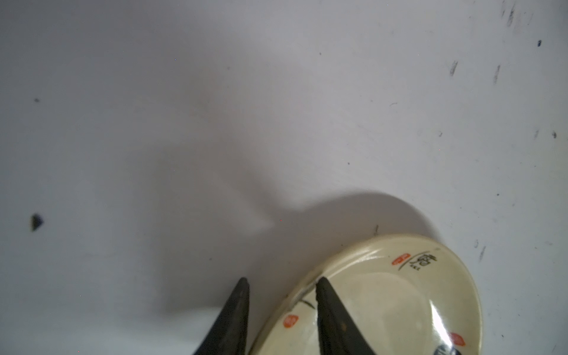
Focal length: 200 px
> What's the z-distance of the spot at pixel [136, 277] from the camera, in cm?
8.2cm
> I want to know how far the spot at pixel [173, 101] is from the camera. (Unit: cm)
7.8cm
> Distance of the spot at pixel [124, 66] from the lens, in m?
0.073m
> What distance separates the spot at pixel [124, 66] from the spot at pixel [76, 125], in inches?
1.0in
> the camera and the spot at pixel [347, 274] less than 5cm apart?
no
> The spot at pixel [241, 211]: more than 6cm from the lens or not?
yes
